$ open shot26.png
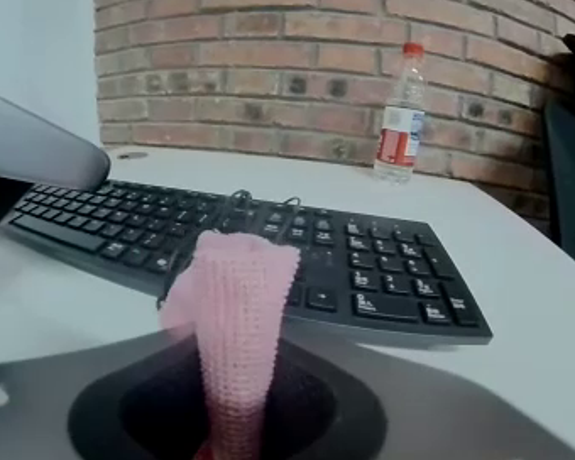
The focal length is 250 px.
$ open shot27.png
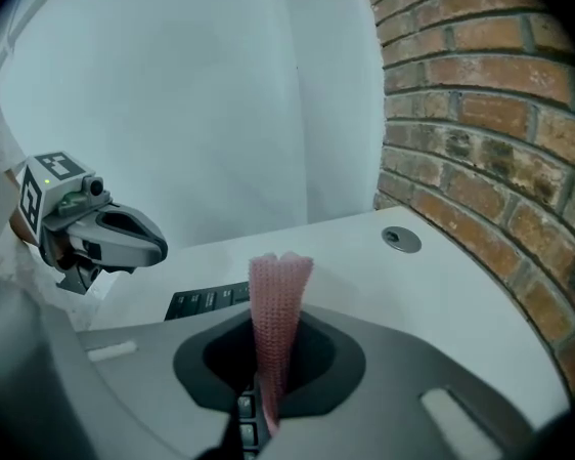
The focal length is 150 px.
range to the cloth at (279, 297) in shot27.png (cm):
7
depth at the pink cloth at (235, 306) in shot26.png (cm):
7
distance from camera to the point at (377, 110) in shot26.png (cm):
46
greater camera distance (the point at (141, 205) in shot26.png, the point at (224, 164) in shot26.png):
point at (224, 164) in shot26.png
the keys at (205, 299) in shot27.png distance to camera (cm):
14
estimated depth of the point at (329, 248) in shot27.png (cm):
23
